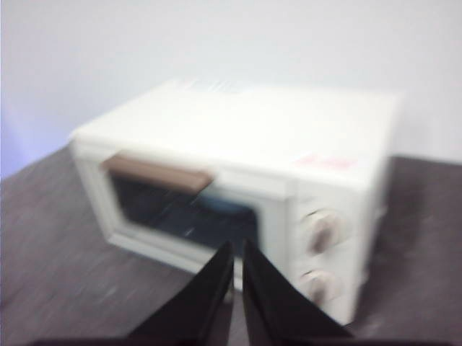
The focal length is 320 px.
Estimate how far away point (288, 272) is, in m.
0.35
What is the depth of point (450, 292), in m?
0.39
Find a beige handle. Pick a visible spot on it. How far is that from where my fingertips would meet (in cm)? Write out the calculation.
Where the fingertips would meet: at (239, 250), depth ≈ 12.3 cm
Beige handle: at (183, 180), depth ≈ 31.3 cm
Forward = object depth - fingertip depth = 31.3 - 12.3 = 19.0 cm
Right of the fingertips ≈ -5.2 cm
Down from the fingertips ≈ -2.1 cm
Total distance = √(forward² + right² + down²) = √(19.0² + (-5.2)² + (-2.1)²) = 19.8 cm
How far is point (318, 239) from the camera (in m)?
0.28
